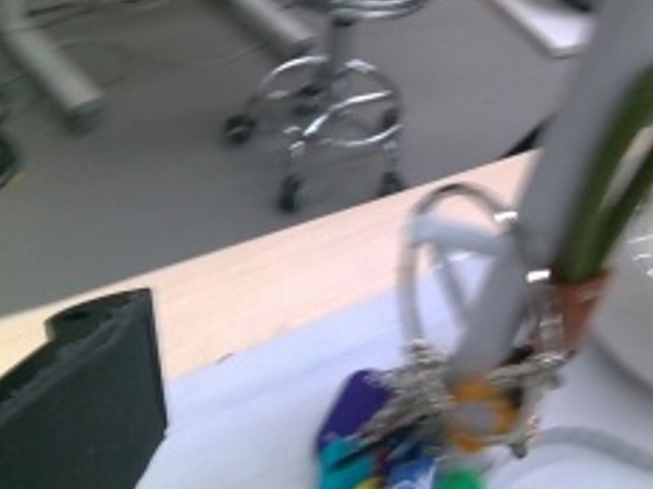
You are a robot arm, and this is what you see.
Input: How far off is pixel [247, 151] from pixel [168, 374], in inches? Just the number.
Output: 45.3
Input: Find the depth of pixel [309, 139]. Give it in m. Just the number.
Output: 1.357
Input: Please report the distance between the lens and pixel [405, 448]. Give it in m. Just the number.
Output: 0.247
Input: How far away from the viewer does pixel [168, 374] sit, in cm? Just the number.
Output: 30.8
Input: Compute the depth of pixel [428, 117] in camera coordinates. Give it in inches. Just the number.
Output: 62.6
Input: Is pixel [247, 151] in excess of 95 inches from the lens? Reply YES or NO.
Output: NO.
